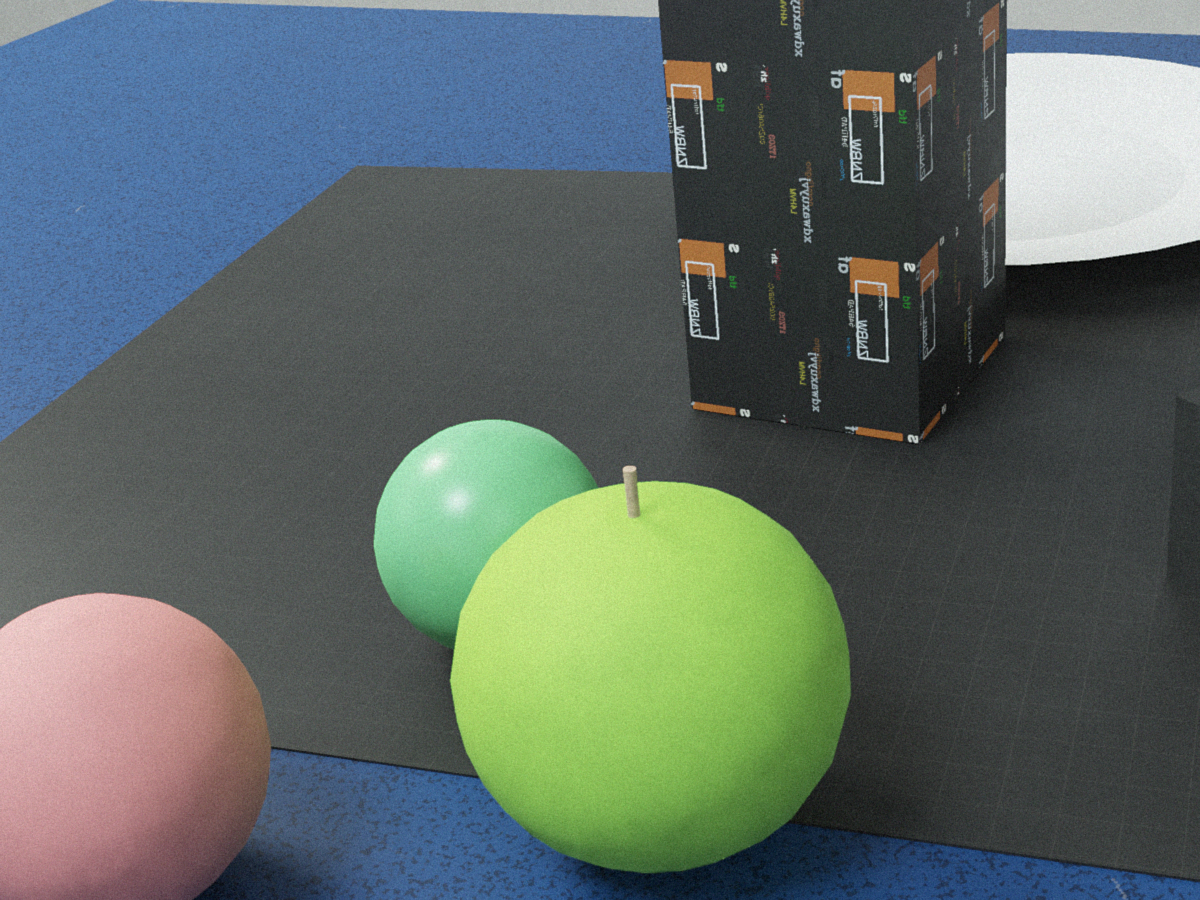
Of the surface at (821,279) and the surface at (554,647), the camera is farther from the surface at (821,279).
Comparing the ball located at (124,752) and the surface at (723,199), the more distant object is the surface at (723,199).
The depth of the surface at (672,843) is 34.2 centimetres.
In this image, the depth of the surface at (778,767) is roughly 34.0 centimetres.
